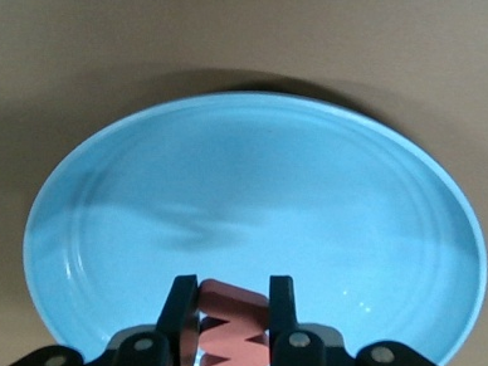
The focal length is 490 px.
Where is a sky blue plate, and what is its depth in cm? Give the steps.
Location: (235, 189)
Opposite edges: (28, 224), (480, 230)
Size in the image = sqrt((480 - 28)^2 + (230 - 224)^2) = 452 px
Real size: about 17.9 cm
Distance = focal length * real size / size in the image = 490 * 17.9 / 452 = 19.4 cm
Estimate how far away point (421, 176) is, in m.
0.190
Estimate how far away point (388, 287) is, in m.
0.227
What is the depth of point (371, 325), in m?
0.237
